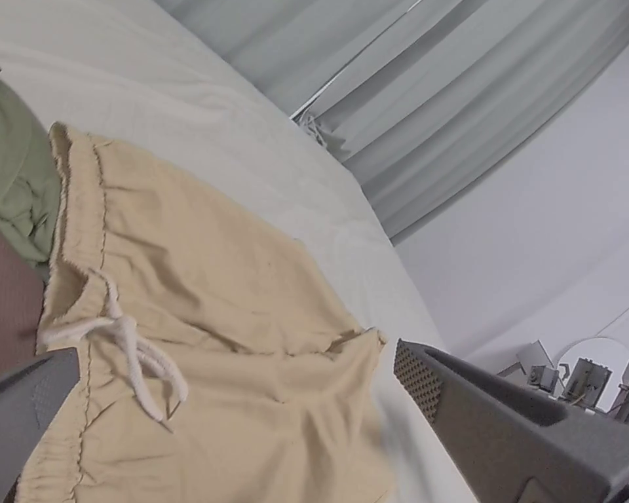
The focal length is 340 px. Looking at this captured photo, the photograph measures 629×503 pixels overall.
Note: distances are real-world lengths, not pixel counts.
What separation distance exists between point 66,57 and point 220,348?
382 millimetres

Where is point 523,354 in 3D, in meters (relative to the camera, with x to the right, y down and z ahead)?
(1.382, 0.707, 2.149)

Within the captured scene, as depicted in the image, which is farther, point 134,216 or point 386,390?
point 386,390

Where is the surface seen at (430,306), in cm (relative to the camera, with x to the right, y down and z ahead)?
(78.0, 37.9, 232.2)

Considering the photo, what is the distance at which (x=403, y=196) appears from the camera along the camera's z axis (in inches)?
79.12

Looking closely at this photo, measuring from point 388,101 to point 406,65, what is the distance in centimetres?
17.9

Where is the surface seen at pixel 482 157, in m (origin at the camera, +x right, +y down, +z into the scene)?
(1.043, -0.526, 1.982)

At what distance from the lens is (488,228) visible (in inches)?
86.24

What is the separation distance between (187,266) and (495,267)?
7.582 ft

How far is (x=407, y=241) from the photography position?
7.884 feet

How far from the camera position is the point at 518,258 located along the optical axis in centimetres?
212.9

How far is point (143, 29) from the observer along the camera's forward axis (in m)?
0.562

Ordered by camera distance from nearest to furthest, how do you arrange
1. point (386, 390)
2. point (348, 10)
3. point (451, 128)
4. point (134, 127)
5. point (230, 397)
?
point (230, 397) < point (134, 127) < point (386, 390) < point (348, 10) < point (451, 128)

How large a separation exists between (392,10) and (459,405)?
1.407 metres

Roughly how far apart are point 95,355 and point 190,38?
3.260ft

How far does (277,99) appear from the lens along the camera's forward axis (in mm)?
1280

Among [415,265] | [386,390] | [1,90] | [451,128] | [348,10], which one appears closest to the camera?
[1,90]

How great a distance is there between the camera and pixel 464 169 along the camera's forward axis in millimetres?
2019

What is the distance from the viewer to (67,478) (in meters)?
0.130

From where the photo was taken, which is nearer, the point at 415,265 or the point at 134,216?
the point at 134,216

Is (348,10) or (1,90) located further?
(348,10)

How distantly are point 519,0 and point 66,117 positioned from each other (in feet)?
5.877

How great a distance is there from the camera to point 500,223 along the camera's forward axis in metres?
2.162
